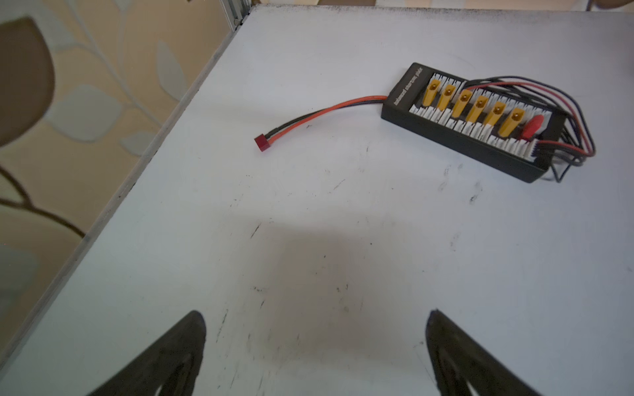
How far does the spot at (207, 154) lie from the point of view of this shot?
In this image, the depth of the spot at (207, 154) is roughly 234 millimetres.
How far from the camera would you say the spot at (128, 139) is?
The distance from the camera to the spot at (128, 139) comes out to 281 millimetres.
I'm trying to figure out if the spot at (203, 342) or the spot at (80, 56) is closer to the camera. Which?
Looking at the spot at (203, 342) and the spot at (80, 56), the camera sits closer to the spot at (203, 342).
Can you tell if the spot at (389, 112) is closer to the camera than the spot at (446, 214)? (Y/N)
N
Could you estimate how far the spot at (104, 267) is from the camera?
Measured from the camera, the spot at (104, 267) is 191 millimetres away.
